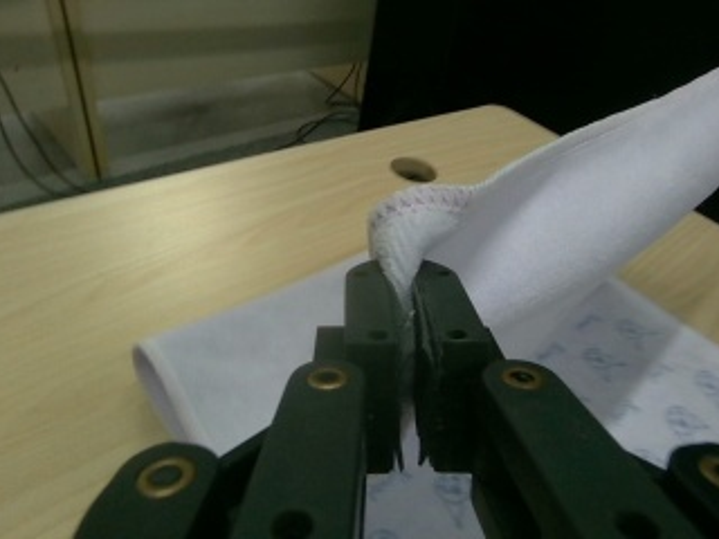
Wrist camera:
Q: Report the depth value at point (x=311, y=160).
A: 48.3 cm
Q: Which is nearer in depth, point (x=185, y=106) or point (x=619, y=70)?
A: point (x=619, y=70)
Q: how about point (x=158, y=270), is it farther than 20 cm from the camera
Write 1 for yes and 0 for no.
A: 1
